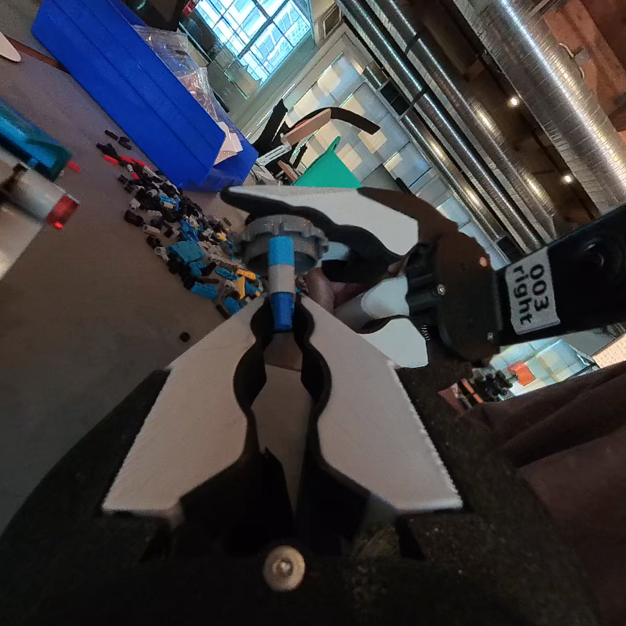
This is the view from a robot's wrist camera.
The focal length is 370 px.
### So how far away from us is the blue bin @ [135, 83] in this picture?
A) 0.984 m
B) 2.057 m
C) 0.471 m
C

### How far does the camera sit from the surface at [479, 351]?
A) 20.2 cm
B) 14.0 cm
A

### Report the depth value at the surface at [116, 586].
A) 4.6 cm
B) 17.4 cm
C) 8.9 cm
A

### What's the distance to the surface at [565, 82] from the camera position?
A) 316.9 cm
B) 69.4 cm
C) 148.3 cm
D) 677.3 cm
A

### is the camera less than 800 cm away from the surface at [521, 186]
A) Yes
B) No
A

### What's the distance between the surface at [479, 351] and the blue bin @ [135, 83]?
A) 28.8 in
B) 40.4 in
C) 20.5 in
C

